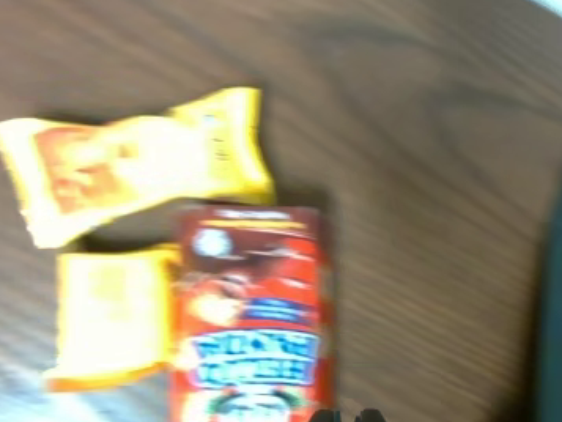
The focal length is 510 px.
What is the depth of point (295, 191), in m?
0.30
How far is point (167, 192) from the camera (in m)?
0.26
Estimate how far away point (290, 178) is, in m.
0.30
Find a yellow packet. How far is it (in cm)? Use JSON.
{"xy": [114, 285], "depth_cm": 25.8}
